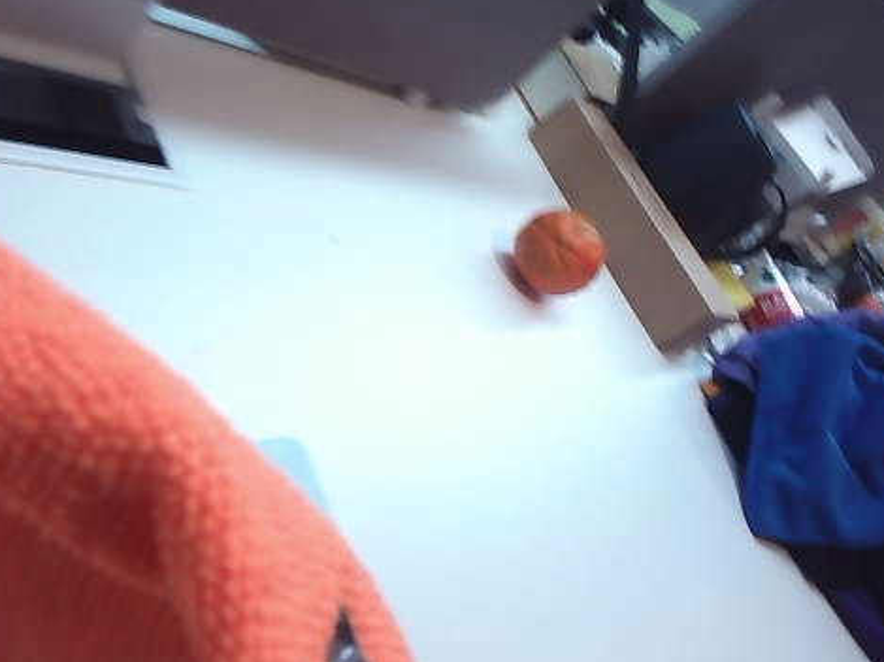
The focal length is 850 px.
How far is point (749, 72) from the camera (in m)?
0.926
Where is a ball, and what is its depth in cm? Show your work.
Position in the image: (560, 249)
Endpoints: (528, 283), (590, 220)
Apparent span = sqrt((590 - 528)^2 + (283 - 220)^2) = 88 px
Actual span ≈ 7.6 cm
Depth = focal length * actual span / apparent span = 850 * 7.6 / 88 = 73.4 cm
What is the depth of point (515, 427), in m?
0.613
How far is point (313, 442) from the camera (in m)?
0.470
